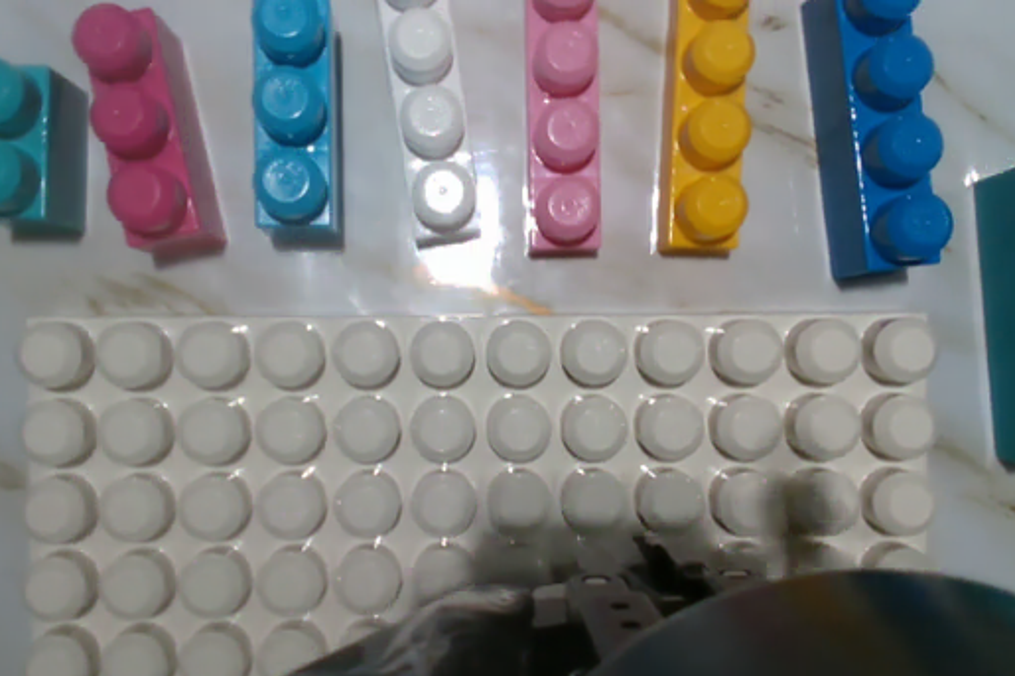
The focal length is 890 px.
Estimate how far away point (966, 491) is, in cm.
40.8
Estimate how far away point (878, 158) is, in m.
0.359
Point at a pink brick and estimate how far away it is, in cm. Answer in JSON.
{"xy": [144, 121], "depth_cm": 35.0}
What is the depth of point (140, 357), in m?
0.365
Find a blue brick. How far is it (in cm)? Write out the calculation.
Position in the image: (881, 144)
Edges: (817, 141), (937, 126)
Size in pixels = √((937 - 817)² + (141 - 126)²) = 121 px
Physical size ≈ 5.3 cm
Distance from the camera = focal length · physical size / size in pixels = 890 · 5.3 / 121 = 39.0 cm
